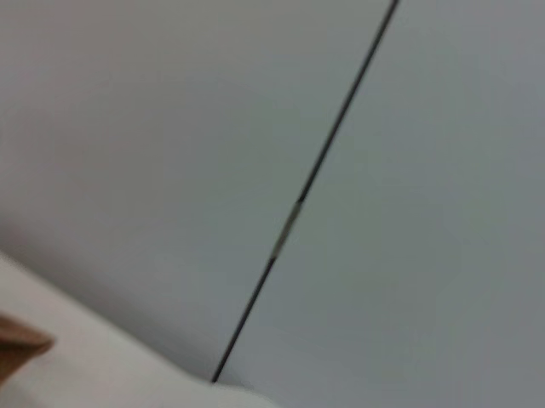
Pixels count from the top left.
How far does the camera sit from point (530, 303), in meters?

0.31 m

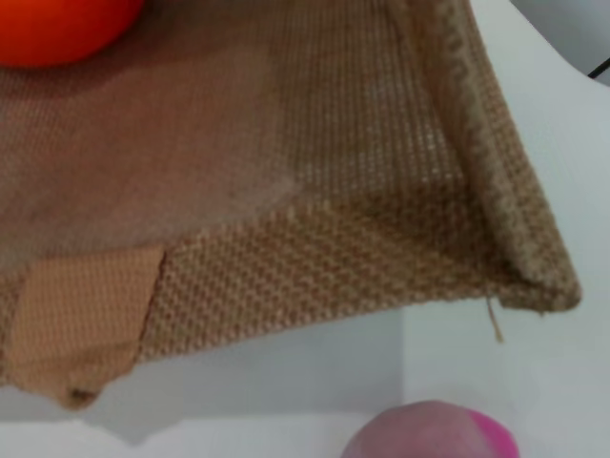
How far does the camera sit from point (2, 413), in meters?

0.19 m

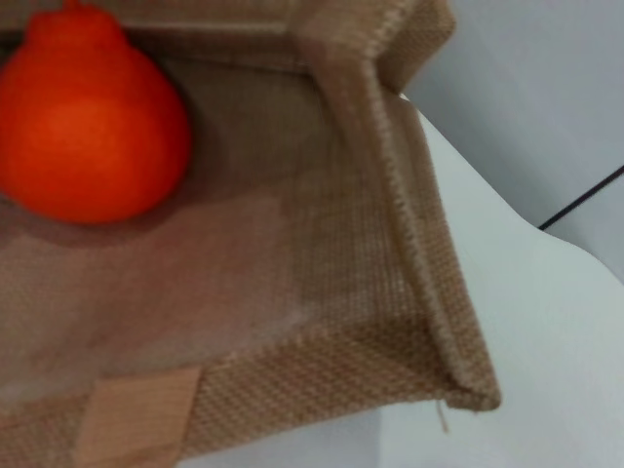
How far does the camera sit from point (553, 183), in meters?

0.38 m

